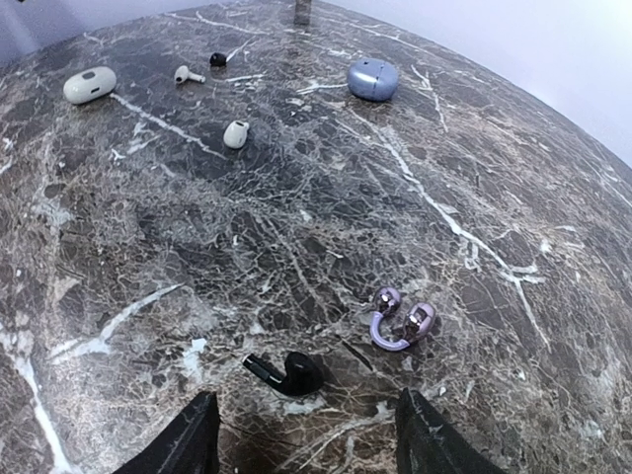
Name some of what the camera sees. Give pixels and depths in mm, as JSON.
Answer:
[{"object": "counter", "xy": [326, 227], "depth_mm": 178}, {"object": "white case", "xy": [89, 85], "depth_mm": 246}, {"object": "lavender case", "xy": [373, 78], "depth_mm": 268}, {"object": "black stemmed earbud", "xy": [290, 372], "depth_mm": 116}]

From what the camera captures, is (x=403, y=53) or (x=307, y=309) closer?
(x=307, y=309)

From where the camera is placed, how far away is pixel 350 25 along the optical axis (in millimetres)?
493

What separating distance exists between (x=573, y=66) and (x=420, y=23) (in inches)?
11.67

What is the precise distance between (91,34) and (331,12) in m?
0.452

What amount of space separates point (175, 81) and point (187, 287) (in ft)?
0.777

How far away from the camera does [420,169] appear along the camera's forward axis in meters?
0.223

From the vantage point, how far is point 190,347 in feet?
0.419

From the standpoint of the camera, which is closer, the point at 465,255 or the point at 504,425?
the point at 504,425

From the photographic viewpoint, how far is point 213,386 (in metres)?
0.118

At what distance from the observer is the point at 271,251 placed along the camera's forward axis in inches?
6.46

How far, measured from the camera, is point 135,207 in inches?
6.90

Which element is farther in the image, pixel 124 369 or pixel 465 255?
pixel 465 255

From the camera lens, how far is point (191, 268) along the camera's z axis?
0.153m

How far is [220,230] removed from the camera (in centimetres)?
17.0

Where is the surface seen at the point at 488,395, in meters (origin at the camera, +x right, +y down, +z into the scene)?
(0.079, 0.068, 0.122)

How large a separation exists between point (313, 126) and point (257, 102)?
0.195 feet

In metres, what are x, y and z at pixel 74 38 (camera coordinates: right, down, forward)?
(-0.415, -0.357, 0.433)
